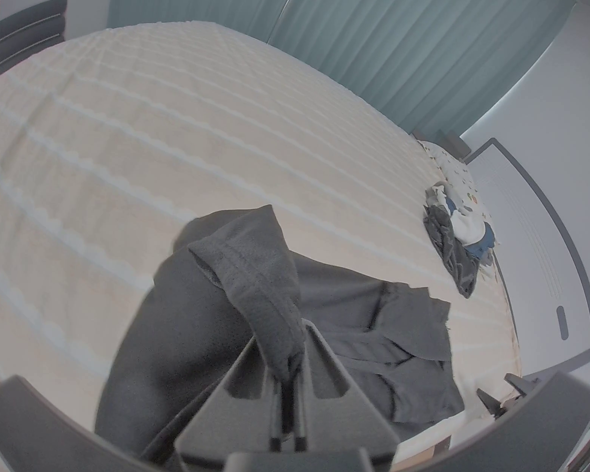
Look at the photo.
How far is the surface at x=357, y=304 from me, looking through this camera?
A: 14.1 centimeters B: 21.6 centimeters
B
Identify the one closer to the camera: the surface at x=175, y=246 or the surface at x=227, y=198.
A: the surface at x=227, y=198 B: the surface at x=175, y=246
B
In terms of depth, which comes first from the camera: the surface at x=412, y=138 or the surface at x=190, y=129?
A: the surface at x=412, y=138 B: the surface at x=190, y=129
B
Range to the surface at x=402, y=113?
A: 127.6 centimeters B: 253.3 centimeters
A
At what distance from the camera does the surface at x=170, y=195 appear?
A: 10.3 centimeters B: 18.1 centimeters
B
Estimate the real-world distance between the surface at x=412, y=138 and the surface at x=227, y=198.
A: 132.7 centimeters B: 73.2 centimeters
A
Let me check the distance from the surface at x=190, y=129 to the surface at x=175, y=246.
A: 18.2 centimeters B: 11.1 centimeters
A
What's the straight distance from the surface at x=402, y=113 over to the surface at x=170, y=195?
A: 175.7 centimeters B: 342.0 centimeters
A
